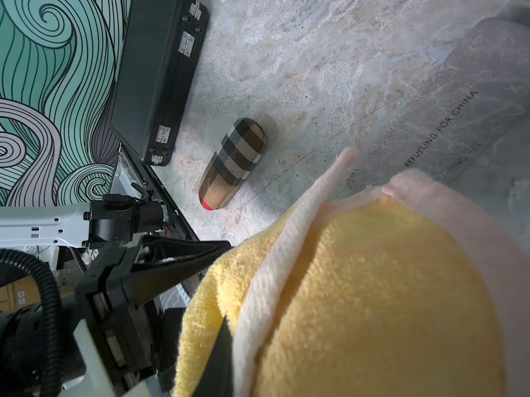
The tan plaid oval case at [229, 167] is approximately 6.4 cm in width.
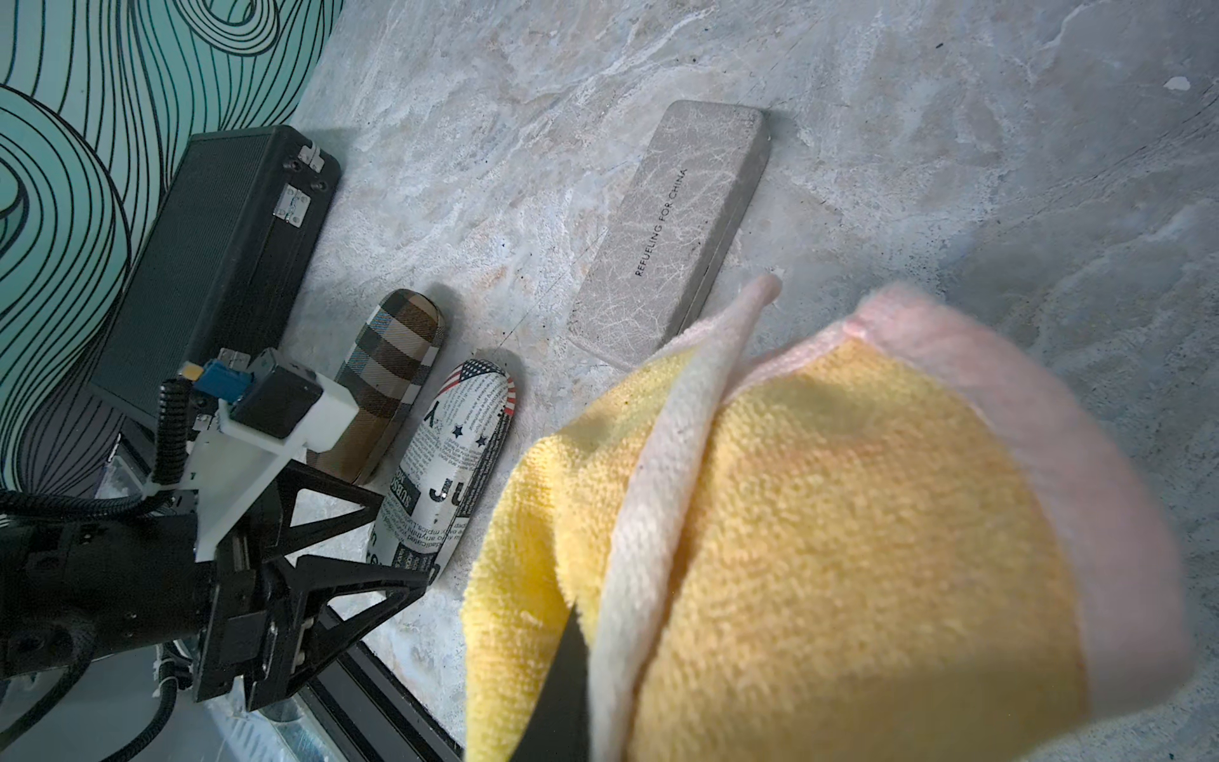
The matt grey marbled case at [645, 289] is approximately 7.2 cm in width.
